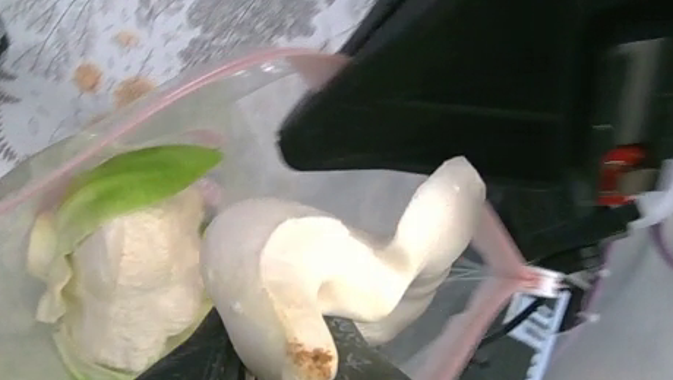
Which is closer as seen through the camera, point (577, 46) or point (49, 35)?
point (577, 46)

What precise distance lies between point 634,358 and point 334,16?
1.273ft

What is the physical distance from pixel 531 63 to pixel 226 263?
0.283 feet

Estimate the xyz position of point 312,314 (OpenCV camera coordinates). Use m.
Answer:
(-0.004, 0.021, 0.107)

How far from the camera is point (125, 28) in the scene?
0.49m

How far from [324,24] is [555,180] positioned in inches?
16.07

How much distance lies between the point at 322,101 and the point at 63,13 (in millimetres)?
389

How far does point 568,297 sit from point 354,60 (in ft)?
1.42

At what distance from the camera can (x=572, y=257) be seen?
0.41m

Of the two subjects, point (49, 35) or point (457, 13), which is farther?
point (49, 35)

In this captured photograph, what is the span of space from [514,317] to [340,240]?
1.426ft

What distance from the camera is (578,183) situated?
0.17 metres

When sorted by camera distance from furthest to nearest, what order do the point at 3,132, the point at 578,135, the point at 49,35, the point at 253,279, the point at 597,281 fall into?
the point at 597,281, the point at 49,35, the point at 3,132, the point at 578,135, the point at 253,279

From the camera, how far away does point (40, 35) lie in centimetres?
46.6

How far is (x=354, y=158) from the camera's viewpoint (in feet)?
0.60

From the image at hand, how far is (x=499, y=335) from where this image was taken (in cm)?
50.1

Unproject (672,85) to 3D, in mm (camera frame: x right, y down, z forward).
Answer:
(69, -21, 136)

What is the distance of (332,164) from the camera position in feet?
0.61

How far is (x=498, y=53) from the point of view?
0.15 meters

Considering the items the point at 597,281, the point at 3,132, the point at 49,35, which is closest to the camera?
the point at 3,132

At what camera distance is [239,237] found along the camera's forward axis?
0.371ft

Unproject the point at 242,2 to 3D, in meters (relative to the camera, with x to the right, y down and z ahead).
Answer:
(-0.081, -0.158, 0.534)
